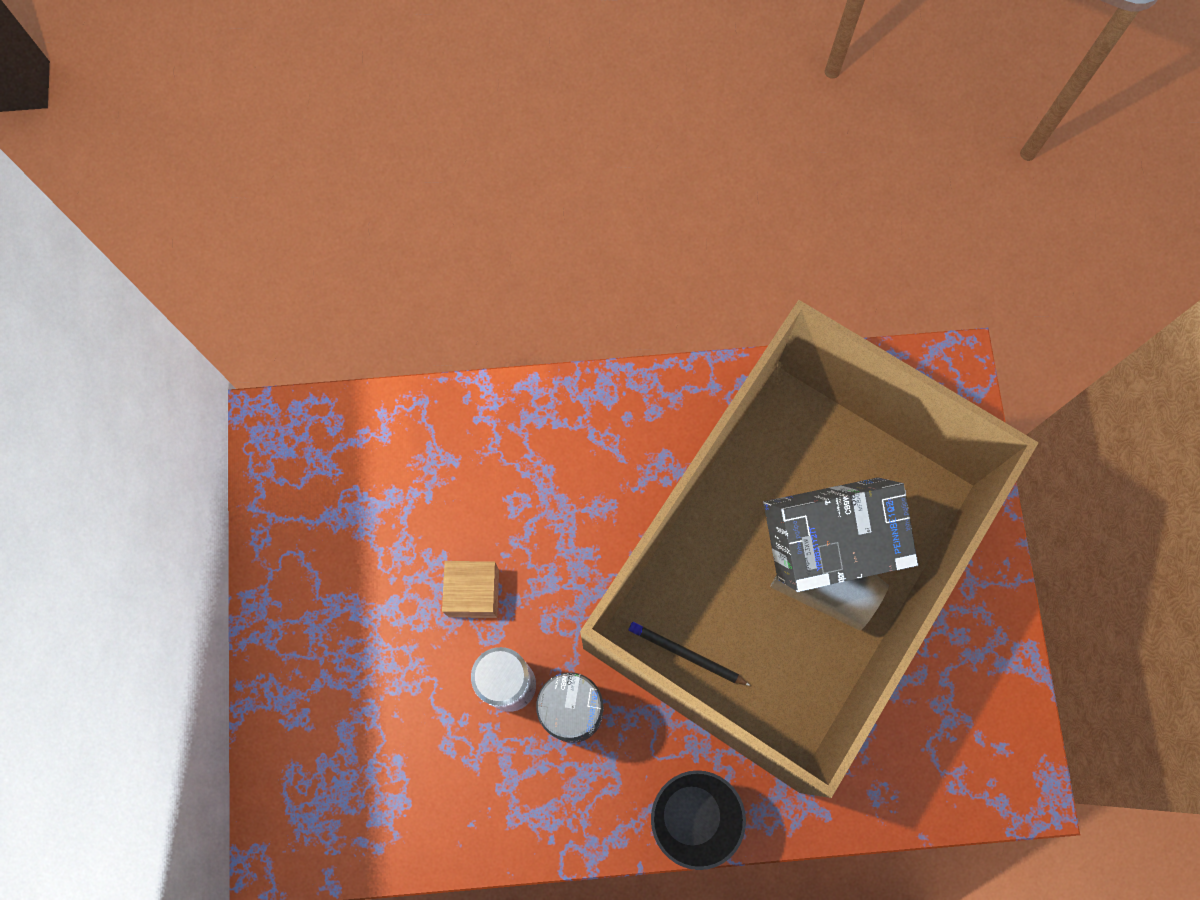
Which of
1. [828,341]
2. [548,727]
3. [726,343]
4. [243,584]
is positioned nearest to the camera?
[548,727]

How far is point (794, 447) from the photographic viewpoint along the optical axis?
49.84 inches

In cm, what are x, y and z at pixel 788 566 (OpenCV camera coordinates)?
(17.7, 10.9, 110.3)

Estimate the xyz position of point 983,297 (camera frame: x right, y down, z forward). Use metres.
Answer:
(0.663, -0.264, 2.032)

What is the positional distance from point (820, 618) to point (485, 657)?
0.362m

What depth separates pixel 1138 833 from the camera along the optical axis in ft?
5.922

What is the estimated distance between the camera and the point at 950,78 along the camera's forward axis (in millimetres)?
2142

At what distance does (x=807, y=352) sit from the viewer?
3.962 feet

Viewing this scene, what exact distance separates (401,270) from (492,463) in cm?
87.9

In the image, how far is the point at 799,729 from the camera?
1.190 meters

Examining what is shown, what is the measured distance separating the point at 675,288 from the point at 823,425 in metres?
0.815

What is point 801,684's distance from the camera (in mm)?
1201

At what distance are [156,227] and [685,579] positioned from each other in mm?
1321

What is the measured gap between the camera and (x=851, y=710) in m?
1.131

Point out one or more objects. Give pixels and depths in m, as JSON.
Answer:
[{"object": "pen", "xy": [687, 654], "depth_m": 1.199}, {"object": "can", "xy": [503, 679], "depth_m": 1.075}]

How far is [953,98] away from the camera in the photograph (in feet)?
6.994

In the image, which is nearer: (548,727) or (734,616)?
(548,727)

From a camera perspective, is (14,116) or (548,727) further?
(14,116)
